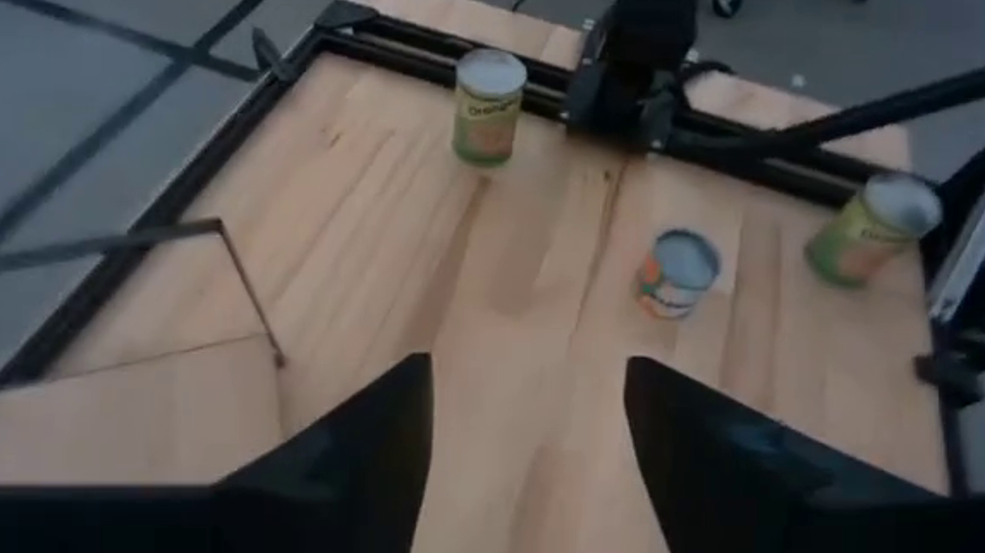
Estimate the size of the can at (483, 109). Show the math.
Physical span: about 11.3 cm
Edges: (473, 161), (496, 50)
Apparent span = sqrt((496 - 473)^2 + (161 - 50)^2) = 113 px
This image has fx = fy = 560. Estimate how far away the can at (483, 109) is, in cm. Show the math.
Distance = focal length * physical span / apparent span = 560 * 11.3 / 113 = 56.0 cm
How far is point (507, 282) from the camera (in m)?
0.530
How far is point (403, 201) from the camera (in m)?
0.571
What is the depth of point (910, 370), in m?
0.523
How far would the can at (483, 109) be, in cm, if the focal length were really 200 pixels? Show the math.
Distance = focal length * physical span / apparent span = 200 * 11.3 / 113 = 20.0 cm
